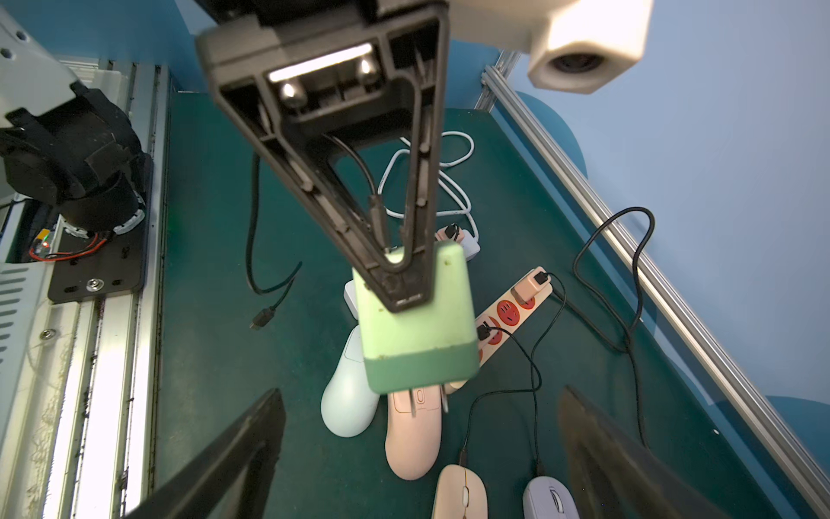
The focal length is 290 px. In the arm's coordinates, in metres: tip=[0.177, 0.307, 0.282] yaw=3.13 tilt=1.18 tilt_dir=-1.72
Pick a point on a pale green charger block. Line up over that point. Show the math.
Pale green charger block: at (416, 324)
Where the gripper would land: (328, 477)
Offset right in the image ≈ -0.001 m
Offset up in the image ≈ 0.028 m
Image right, in the arm's axes = (cos(yaw), sin(yaw)) = (cos(3.13), sin(3.13)) = (-1.000, 0.012)
Image up, in the arm's axes = (-sin(yaw), cos(yaw)) = (-0.012, -1.000)
Move = offset right × image right + offset up × image up = -0.001 × (-1.000, 0.012) + 0.028 × (-0.012, -1.000) = (0.001, -0.028) m
Target = tip + move = (0.177, 0.307) + (0.001, -0.028) = (0.178, 0.279) m
Length of the move = √(0.001² + (-0.028)²) = 0.028 m
Lined up to begin with (within 0.02 m)? 0.028 ≥ 0.02, so no
